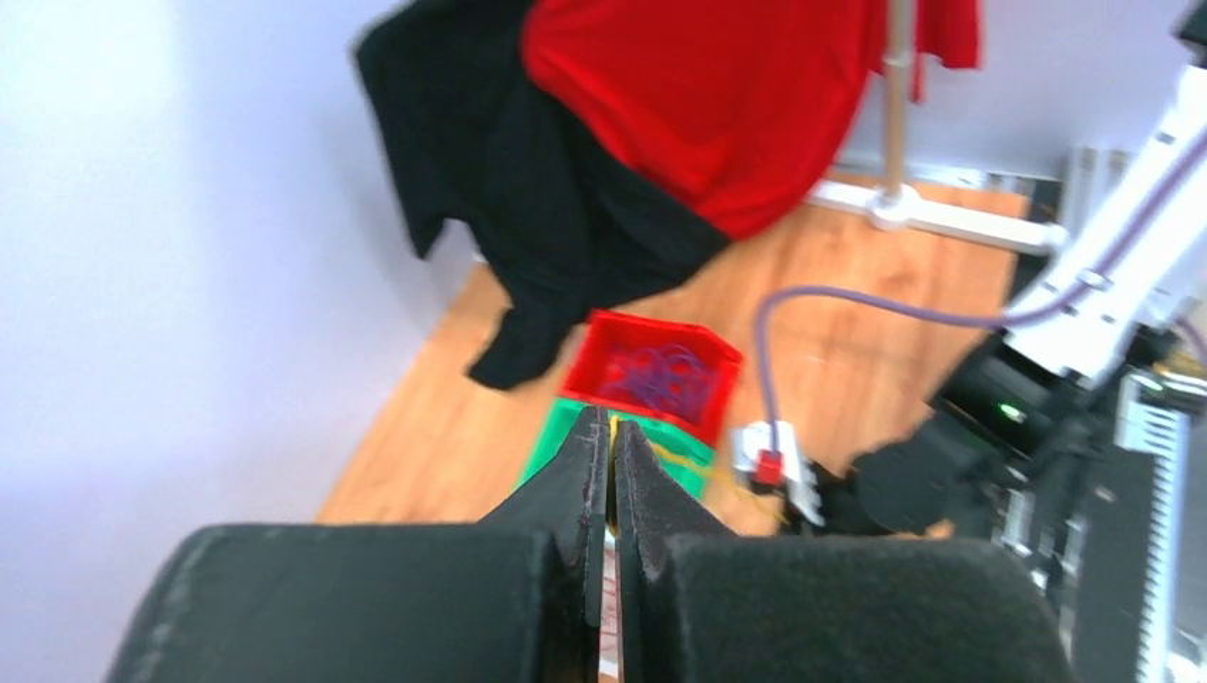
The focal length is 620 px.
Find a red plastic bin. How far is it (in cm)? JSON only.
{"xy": [626, 337], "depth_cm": 76.1}
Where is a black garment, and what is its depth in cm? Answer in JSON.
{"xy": [592, 242], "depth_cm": 82.2}
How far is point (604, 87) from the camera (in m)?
0.680
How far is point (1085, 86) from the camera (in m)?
0.692
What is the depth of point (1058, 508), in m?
0.572
